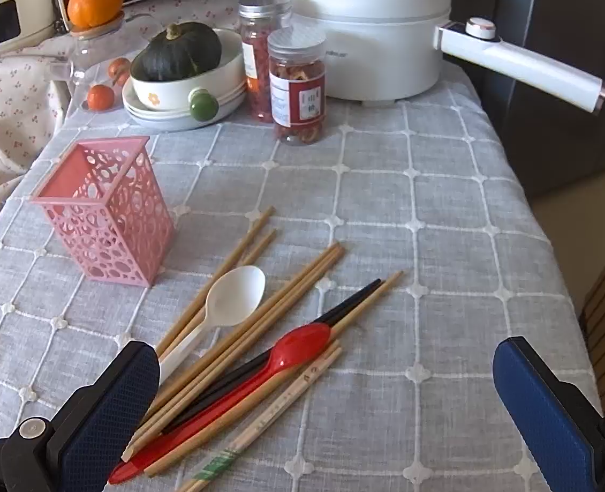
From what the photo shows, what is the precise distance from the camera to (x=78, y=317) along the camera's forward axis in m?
0.291

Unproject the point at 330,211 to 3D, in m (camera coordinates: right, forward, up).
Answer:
(0.025, 0.358, 0.032)

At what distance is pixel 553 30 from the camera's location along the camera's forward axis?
0.435 m

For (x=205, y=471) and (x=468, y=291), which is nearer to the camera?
(x=205, y=471)

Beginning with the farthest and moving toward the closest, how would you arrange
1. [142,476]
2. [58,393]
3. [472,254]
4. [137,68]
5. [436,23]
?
1. [137,68]
2. [436,23]
3. [472,254]
4. [58,393]
5. [142,476]

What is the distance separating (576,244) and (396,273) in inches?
26.19

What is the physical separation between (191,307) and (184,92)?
0.820 ft

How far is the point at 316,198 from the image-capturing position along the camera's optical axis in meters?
0.370

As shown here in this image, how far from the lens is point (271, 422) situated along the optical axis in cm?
23.1

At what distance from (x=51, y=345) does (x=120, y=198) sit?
144 millimetres

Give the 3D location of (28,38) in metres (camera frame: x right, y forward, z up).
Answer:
(-0.512, 0.508, 0.364)

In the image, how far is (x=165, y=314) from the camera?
11.53 inches

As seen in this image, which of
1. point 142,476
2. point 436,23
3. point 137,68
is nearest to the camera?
point 142,476

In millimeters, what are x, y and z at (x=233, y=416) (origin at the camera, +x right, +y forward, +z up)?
(-46, 234, -110)

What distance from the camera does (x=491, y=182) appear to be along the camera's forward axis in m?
0.367

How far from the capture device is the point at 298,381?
0.248m

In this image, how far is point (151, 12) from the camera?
558 mm

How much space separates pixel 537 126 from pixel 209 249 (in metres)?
0.602

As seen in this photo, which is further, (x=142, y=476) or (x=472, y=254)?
(x=472, y=254)

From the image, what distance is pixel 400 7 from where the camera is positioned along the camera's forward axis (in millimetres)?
358

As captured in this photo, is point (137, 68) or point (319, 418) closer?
point (319, 418)

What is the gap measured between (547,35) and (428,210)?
1.266 feet

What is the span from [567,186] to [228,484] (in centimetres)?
98.2
